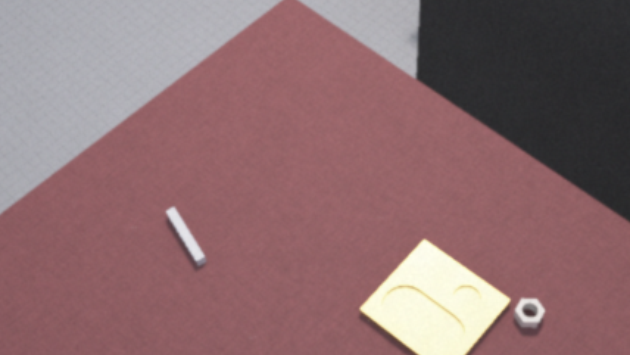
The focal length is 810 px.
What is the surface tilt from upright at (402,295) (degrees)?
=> 88°
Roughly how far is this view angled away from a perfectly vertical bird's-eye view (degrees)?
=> 35°
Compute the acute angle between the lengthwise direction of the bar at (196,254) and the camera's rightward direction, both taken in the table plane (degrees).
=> 59°
